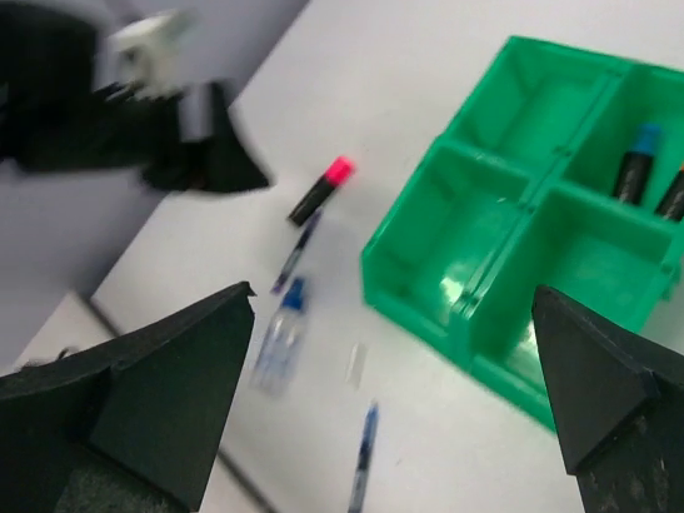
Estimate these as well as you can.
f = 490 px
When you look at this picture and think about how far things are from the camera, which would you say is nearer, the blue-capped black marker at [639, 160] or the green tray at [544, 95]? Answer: The blue-capped black marker.
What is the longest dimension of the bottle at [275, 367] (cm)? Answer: Roughly 13.1 centimeters.
